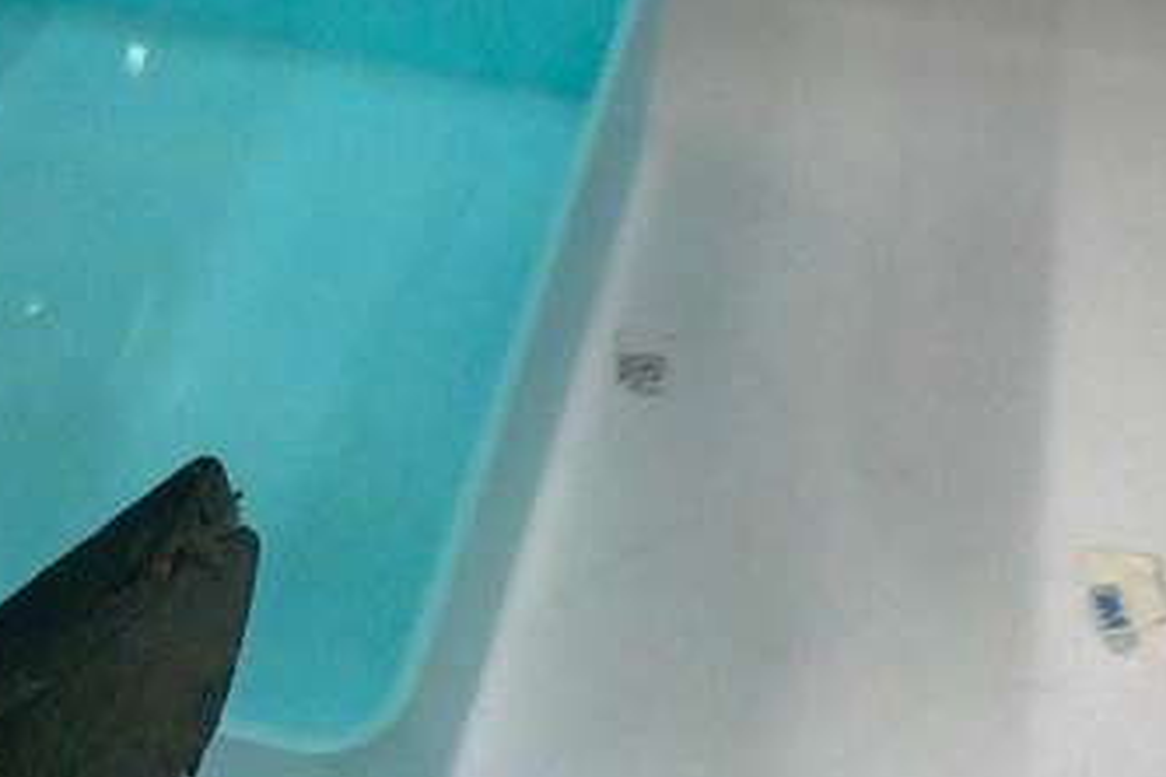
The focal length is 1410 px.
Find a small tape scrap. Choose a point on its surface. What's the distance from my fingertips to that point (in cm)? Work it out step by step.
Where the fingertips would meet: at (826, 508), depth ~ 10.1 cm
Small tape scrap: at (1136, 593), depth ~ 35.0 cm
Ahead = object depth - fingertip depth = 35.0 - 10.1 = 24.9 cm
Right of the fingertips ~ 10.0 cm
Down from the fingertips ~ 7.8 cm
Straight-line distance = sqrt(ahead**2 + right**2 + down**2) = sqrt(24.9**2 + 10.0**2 + 7.8**2) = 27.9 cm
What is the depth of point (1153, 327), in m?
0.404
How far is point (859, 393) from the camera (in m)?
0.386
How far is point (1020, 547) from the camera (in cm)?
35.7
